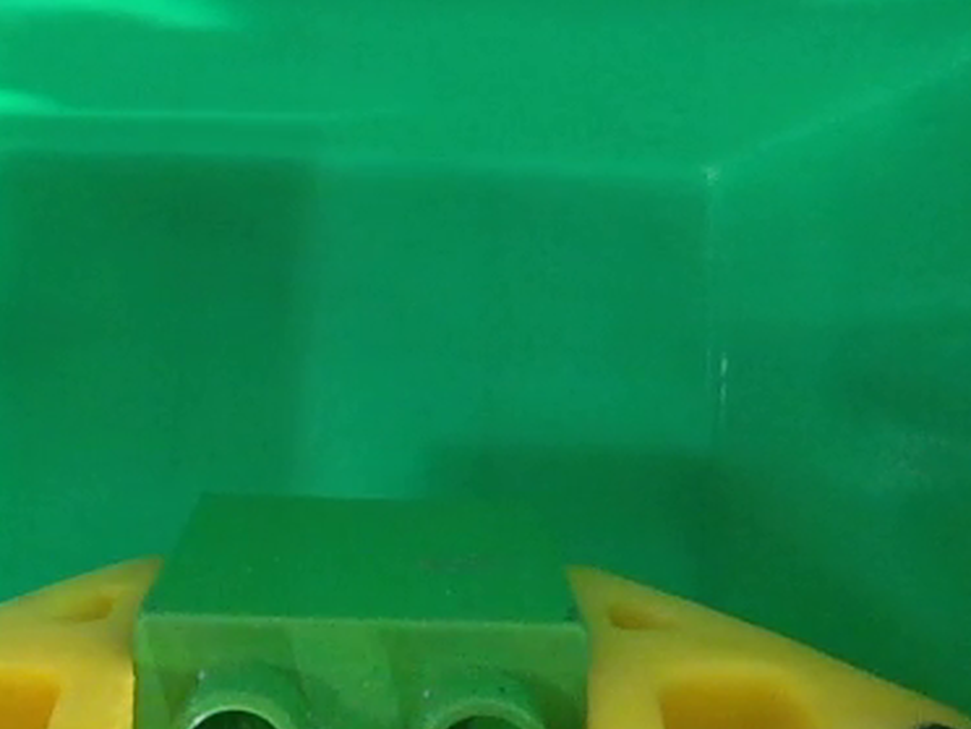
The green two-stud lego at 358,678 sits 0.024 meters from the gripper's fingertips.
